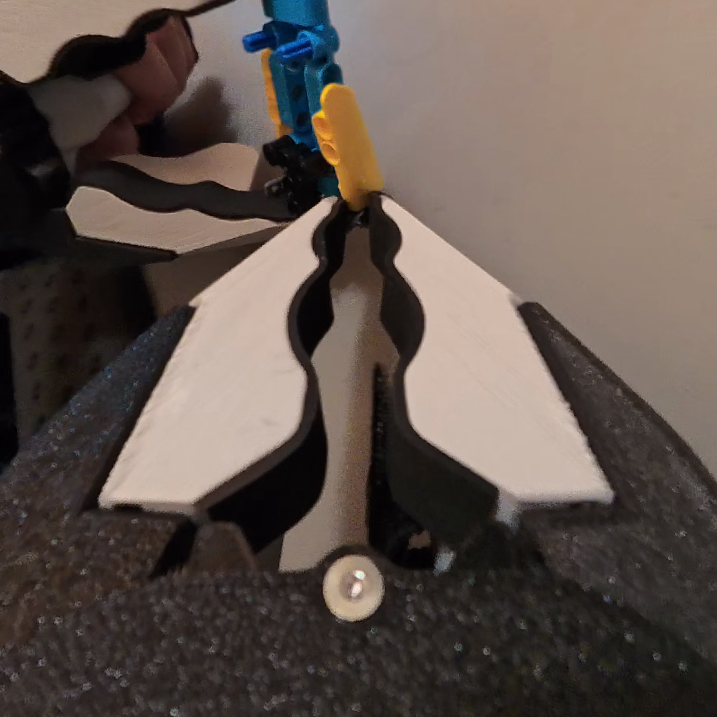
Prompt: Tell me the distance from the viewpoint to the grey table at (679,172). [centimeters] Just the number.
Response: 11.8

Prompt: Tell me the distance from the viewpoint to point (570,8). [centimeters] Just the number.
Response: 13.7

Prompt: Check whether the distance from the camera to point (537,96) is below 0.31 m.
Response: yep

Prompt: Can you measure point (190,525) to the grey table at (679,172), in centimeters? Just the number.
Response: 12.7

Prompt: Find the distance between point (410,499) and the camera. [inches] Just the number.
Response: 3.2

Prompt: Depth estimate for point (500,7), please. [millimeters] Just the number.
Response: 152

